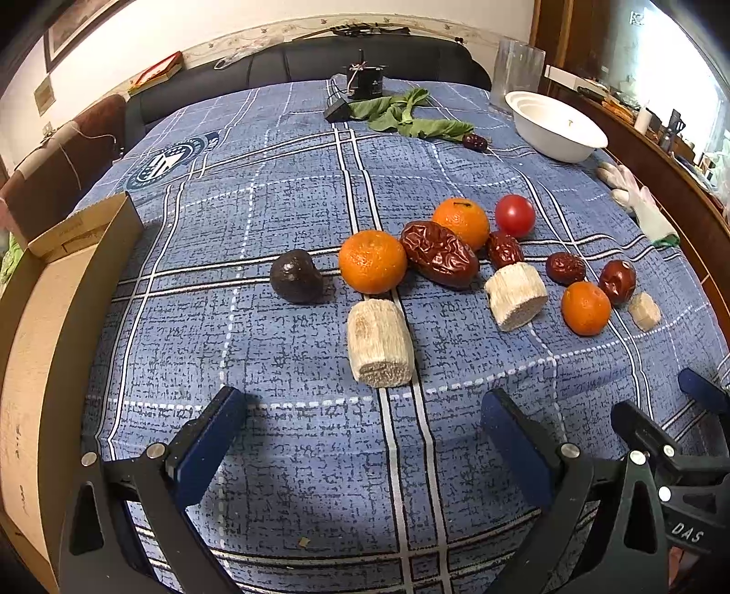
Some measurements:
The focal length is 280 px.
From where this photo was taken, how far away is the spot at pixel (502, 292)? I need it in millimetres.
Estimated at 119 mm.
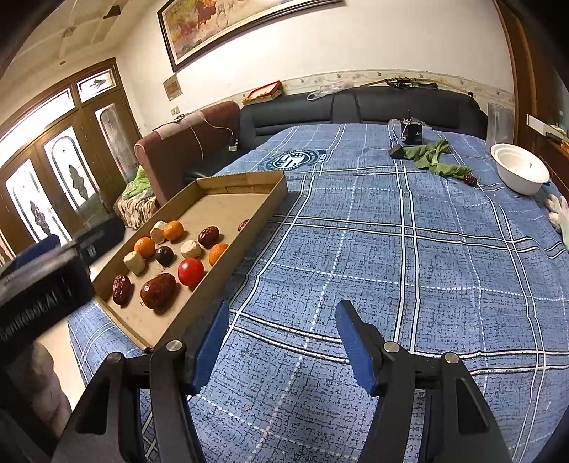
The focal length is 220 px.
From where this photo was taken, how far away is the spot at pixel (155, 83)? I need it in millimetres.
Estimated at 1865 mm.
